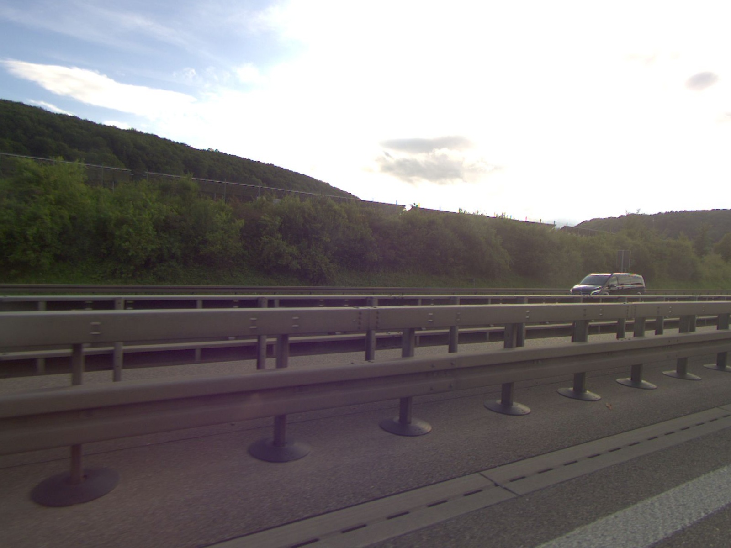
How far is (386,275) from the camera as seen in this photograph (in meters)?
31.1

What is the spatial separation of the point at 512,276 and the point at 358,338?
35007 millimetres

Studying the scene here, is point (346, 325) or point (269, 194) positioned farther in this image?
point (269, 194)

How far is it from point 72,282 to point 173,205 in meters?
9.36

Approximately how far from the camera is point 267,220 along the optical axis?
27.0 meters

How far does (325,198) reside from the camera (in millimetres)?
31928

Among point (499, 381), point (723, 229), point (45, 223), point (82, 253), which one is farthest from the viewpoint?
point (723, 229)

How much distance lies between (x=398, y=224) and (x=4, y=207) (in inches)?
880

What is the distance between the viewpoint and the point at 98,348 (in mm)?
3716

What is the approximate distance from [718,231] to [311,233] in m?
83.6

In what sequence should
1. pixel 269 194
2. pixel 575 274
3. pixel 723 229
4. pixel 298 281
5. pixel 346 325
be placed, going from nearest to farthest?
pixel 346 325 → pixel 298 281 → pixel 269 194 → pixel 575 274 → pixel 723 229

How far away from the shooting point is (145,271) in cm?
2327

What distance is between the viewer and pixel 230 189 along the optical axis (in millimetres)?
34740

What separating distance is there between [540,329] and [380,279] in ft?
75.8

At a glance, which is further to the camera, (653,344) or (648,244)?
(648,244)

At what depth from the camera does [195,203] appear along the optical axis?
25572mm

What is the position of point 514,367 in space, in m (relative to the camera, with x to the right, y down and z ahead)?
(1.47, 0.89, 4.46)

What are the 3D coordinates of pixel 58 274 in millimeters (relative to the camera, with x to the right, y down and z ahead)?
(-14558, 16, 21218)

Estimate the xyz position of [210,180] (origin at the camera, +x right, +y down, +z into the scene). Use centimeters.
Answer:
(-1141, -667, 3314)

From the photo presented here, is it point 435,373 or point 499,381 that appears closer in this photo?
point 435,373

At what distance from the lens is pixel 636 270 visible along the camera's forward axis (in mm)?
50995

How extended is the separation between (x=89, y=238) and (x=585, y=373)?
78.5 ft

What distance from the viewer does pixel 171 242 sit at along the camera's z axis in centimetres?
2370
